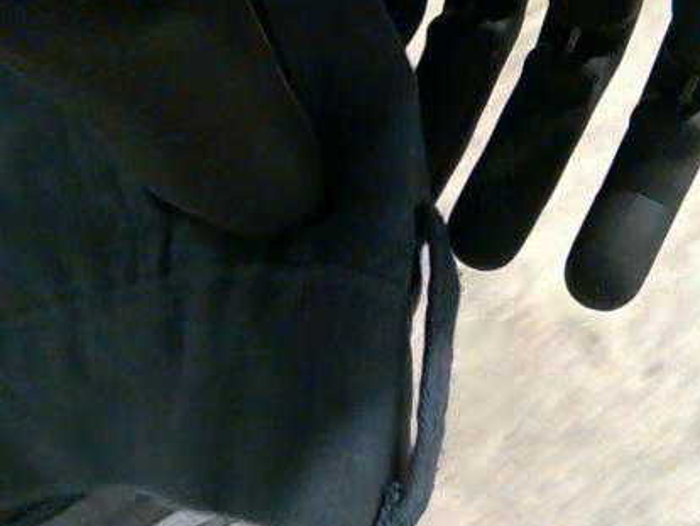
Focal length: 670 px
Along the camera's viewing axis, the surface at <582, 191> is 26 in out.
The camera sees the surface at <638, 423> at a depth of 24 in.
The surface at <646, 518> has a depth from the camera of 23 in.
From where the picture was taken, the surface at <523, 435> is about 25 in away.
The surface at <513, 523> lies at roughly 24 in from the camera.
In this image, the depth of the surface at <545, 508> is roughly 24 in.
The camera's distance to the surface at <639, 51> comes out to 27 in.
